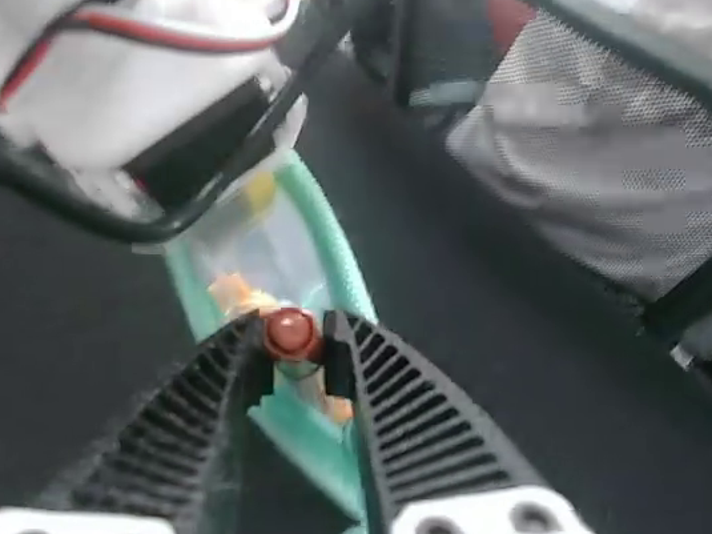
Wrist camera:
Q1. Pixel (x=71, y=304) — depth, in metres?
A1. That's 0.308 metres.

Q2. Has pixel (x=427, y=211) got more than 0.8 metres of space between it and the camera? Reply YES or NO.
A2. NO.

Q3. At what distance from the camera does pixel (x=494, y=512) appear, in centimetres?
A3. Somewhere near 7.9 centimetres.

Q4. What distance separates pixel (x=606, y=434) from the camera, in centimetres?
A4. I'd estimate 35.6 centimetres.

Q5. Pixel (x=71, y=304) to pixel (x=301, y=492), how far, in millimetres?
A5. About 149 millimetres apart.

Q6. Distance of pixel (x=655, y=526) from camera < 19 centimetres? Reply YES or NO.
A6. NO.

